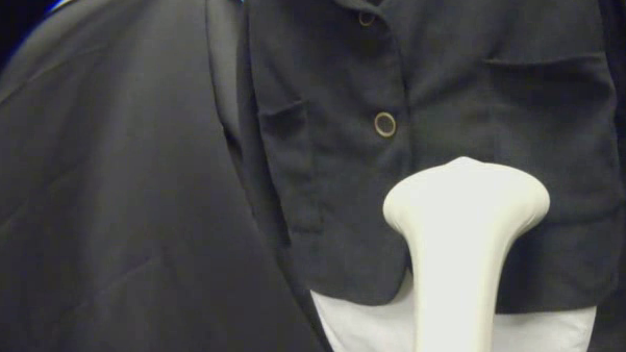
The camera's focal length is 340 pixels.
- Farther one, the spot at pixel <585, 47> or the cream-white garment steamer at <456, 290>?
- The spot at pixel <585, 47>.
- Farther one, the black jacket at <465, 81> or the spot at pixel <211, 287>?
- The spot at pixel <211, 287>.
- Farther one, the spot at pixel <427, 26> or the spot at pixel <303, 21>?
- The spot at pixel <303, 21>.
- Farther one, the spot at pixel <351, 217> or the spot at pixel <420, 33>?
- The spot at pixel <351, 217>.
- The spot at pixel <191, 292> closer than 90 inches to the lens? Answer yes or no.
- Yes.
- How much distance lies between the cream-white garment steamer at <456, 290> and the spot at pixel <351, 217>, point to point?
- Approx. 8.5 inches.
